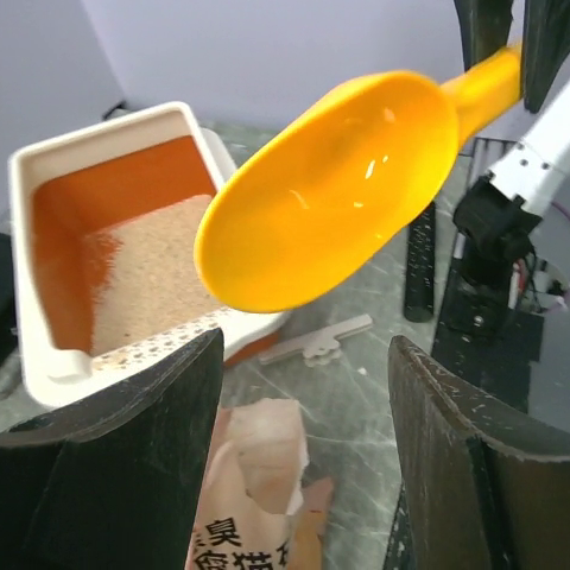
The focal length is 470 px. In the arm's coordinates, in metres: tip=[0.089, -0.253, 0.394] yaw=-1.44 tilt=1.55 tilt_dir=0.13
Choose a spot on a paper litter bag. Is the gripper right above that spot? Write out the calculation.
Paper litter bag: pixel (249, 501)
Spot straight below the gripper: (342, 549)
Offset right in the picture ≈ -0.055 m
Offset up in the picture ≈ -0.002 m
Picture right, in the arm's axes = (cos(yaw), sin(yaw)) = (cos(-1.44), sin(-1.44)) = (0.130, -0.991)
Picture up, in the arm's axes = (-sin(yaw), cos(yaw)) = (0.991, 0.130)
Move = offset right × picture right + offset up × picture up = -0.055 × (0.130, -0.991) + (-0.002) × (0.991, 0.130) = (-0.009, 0.054) m
Target = tip + move = (0.089, -0.253) + (-0.009, 0.054) = (0.080, -0.199) m
Distance to move = √((-0.009)² + 0.054²) = 0.055 m
Lined up (within 0.02 m)? 0.055 ≥ 0.02, so no
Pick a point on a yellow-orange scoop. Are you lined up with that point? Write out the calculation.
Yellow-orange scoop: pixel (321, 198)
Spot straight below the gripper: (342, 549)
Offset right in the picture ≈ 0.006 m (as if seen from straight overhead; perspective puts the point's pixel left of the landing spot)
Offset up in the picture ≈ 0.052 m
Picture right, in the arm's axes = (cos(yaw), sin(yaw)) = (cos(-1.44), sin(-1.44)) = (0.130, -0.991)
Picture up, in the arm's axes = (-sin(yaw), cos(yaw)) = (0.991, 0.130)
Move = offset right × picture right + offset up × picture up = 0.006 × (0.130, -0.991) + 0.052 × (0.991, 0.130) = (0.052, 0.001) m
Target = tip + move = (0.089, -0.253) + (0.052, 0.001) = (0.141, -0.252) m
Distance to move = √(0.052² + 0.001²) = 0.052 m
Lined up (within 0.02 m)? 0.052 ≥ 0.02, so no
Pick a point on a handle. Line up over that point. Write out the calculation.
Handle: pixel (482, 94)
Spot straight below the gripper: (342, 549)
Offset right in the picture ≈ 0.076 m
Offset up in the picture ≈ 0.115 m
Picture right, in the arm's axes = (cos(yaw), sin(yaw)) = (cos(-1.44), sin(-1.44)) = (0.130, -0.991)
Picture up, in the arm's axes = (-sin(yaw), cos(yaw)) = (0.991, 0.130)
Move = offset right × picture right + offset up × picture up = 0.076 × (0.130, -0.991) + 0.115 × (0.991, 0.130) = (0.124, -0.060) m
Target = tip + move = (0.089, -0.253) + (0.124, -0.060) = (0.213, -0.313) m
Distance to move = √(0.124² + (-0.060)²) = 0.138 m
Already lined up (within 0.02 m)? 0.138 ≥ 0.02, so no
